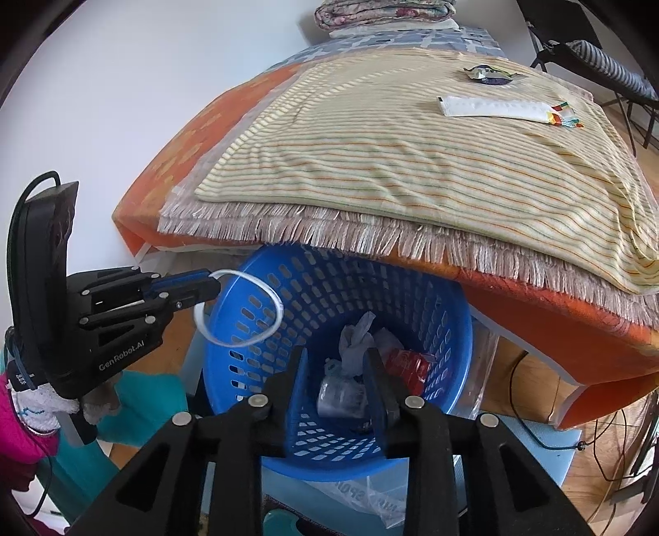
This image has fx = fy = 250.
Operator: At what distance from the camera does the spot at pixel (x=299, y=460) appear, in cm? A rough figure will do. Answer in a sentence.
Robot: The spot at pixel (x=299, y=460) has a depth from the camera of 17 cm.
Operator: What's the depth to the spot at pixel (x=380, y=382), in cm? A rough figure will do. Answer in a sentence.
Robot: In this image, the depth of the spot at pixel (x=380, y=382) is roughly 9 cm.
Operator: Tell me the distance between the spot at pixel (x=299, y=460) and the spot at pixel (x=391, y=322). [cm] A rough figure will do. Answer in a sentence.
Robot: Measured in 3D, the distance from the spot at pixel (x=299, y=460) to the spot at pixel (x=391, y=322) is 28 cm.
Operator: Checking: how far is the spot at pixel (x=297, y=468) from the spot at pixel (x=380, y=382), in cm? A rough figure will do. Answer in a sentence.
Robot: Between the spot at pixel (x=297, y=468) and the spot at pixel (x=380, y=382), the distance is 13 cm.
